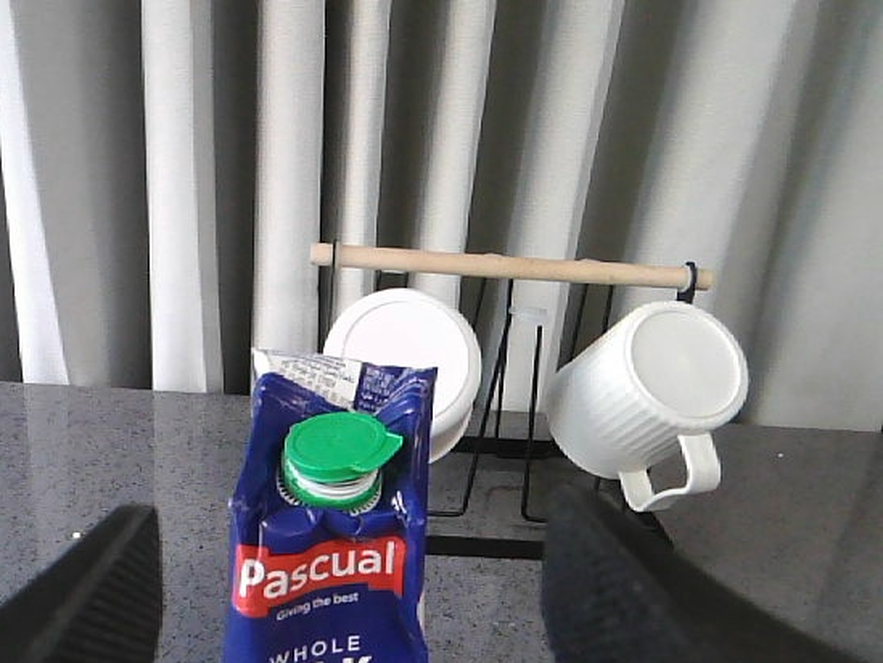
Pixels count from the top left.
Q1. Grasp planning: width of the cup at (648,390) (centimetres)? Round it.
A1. 12 cm

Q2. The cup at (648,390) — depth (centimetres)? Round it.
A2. 42 cm

